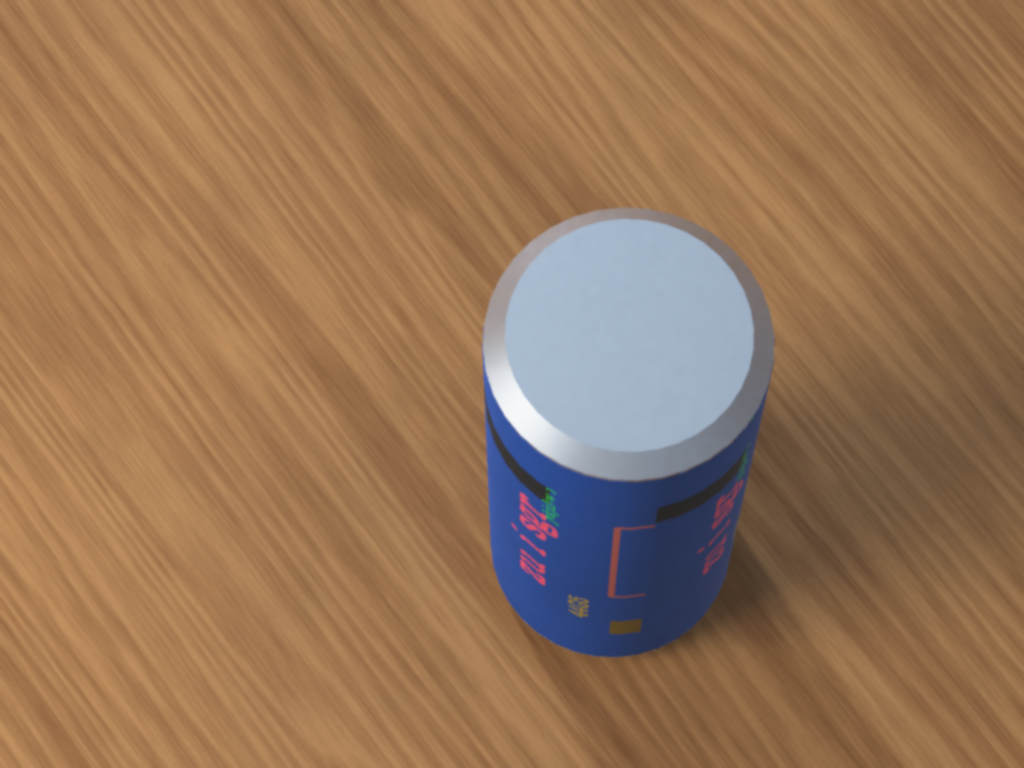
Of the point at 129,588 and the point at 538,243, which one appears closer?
the point at 538,243

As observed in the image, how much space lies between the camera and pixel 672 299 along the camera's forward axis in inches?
21.02

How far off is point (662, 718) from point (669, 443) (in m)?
0.14

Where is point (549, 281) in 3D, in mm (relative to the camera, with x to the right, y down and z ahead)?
(7, -19, 535)

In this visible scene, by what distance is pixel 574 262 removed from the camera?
1.760ft

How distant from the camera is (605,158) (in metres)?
0.69

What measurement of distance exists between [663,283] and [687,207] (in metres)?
0.15

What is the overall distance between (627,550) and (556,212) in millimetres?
139

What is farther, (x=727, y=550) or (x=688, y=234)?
(x=727, y=550)

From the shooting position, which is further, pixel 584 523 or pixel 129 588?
pixel 129 588

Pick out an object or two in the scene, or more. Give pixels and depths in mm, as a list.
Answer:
- can (621,425): 526 mm

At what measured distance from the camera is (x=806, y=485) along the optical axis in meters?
0.66

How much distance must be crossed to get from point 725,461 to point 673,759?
0.12 metres

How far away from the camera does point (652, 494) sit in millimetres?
535

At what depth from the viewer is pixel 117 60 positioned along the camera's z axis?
2.294 feet

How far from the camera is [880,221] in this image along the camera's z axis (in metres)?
0.68

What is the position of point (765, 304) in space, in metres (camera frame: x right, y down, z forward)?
(0.046, -0.014, 0.537)

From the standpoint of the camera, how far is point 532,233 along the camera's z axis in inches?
26.92
